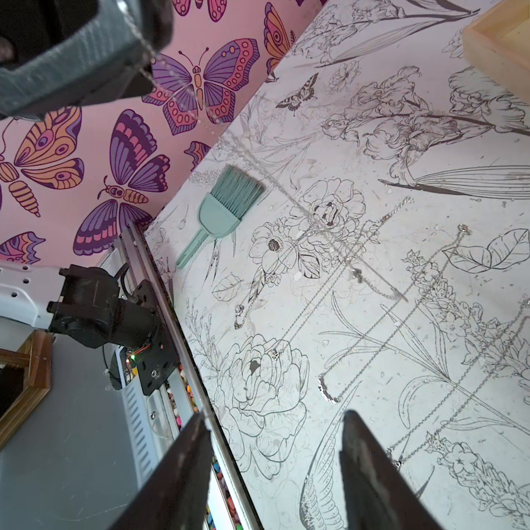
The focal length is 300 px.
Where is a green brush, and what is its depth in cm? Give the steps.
Location: (234, 194)
Edges: (192, 257), (247, 174)
Span in pixels = √((247 - 192)² + (257 - 174)²) = 100 px
True span ≈ 16.2 cm
Distance = focal length × true span / span in pixels = 300 × 16.2 / 100 = 48.6 cm
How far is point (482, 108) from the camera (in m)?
0.326
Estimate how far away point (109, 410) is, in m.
0.468
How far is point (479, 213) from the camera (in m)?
0.285
